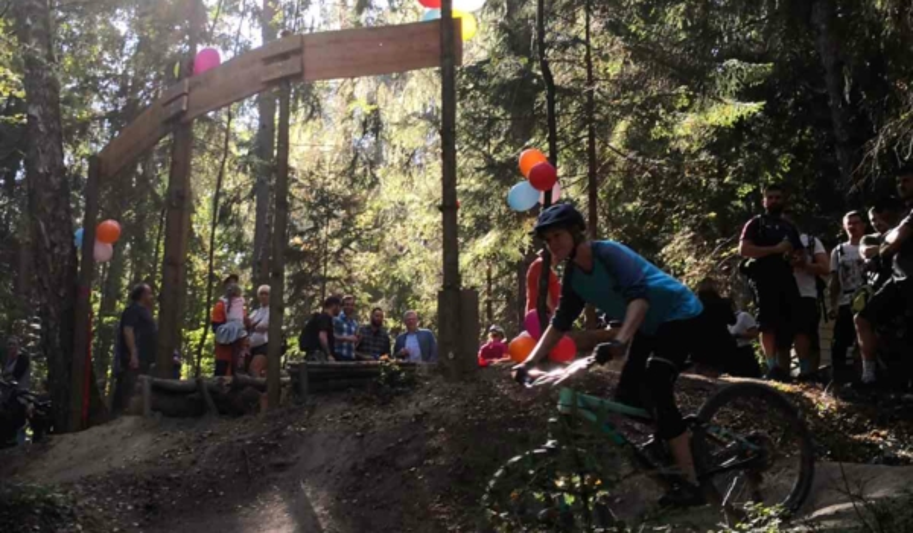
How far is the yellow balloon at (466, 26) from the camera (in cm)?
898.8
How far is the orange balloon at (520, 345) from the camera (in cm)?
851.2
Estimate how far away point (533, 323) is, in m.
8.953
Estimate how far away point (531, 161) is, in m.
10.035
